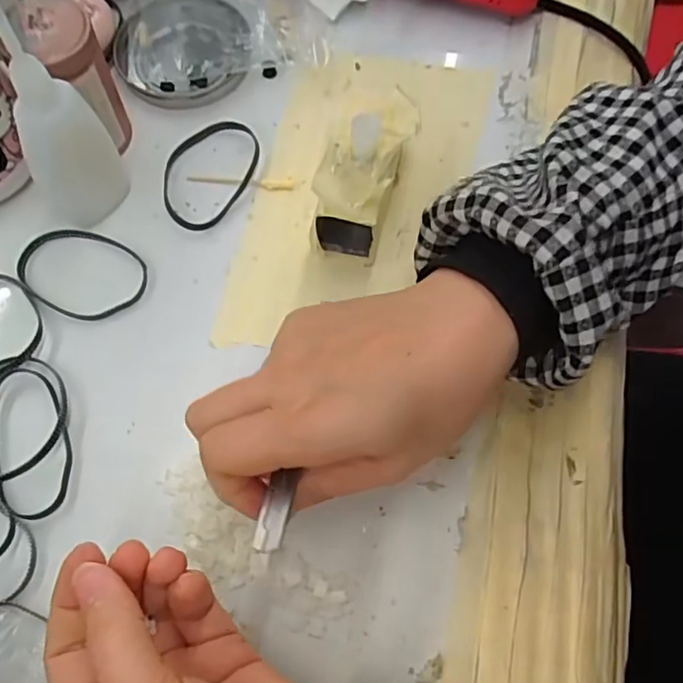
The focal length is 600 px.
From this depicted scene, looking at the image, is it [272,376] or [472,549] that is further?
[472,549]

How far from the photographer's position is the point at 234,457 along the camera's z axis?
22.0cm

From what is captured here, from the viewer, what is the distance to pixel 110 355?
29.5cm

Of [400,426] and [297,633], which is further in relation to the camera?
[297,633]

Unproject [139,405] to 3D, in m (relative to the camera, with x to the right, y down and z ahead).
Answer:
(-0.098, 0.032, 0.284)

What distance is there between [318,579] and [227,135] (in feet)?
0.81

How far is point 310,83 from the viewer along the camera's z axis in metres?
0.37

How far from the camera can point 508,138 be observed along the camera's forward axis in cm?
36.1

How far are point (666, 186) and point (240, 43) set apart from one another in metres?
0.25

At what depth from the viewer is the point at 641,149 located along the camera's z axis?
0.864 ft

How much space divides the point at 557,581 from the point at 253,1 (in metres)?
0.36

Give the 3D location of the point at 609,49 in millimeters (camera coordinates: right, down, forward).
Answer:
(153, -163, 387)

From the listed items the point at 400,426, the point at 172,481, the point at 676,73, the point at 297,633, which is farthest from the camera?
the point at 676,73

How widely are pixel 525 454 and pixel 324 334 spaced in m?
0.11

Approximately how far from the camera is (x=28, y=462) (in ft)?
0.86

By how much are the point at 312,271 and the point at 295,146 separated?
84mm

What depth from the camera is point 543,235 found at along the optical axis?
8.45 inches

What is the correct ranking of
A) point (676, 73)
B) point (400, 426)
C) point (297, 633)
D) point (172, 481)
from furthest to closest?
point (676, 73) → point (172, 481) → point (297, 633) → point (400, 426)

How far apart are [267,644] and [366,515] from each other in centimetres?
7.0

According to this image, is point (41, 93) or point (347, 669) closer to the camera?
point (347, 669)

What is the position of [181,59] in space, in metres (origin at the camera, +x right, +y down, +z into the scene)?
(-0.094, -0.159, 0.374)

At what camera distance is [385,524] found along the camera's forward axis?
259 millimetres

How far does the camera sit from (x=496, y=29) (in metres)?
0.40
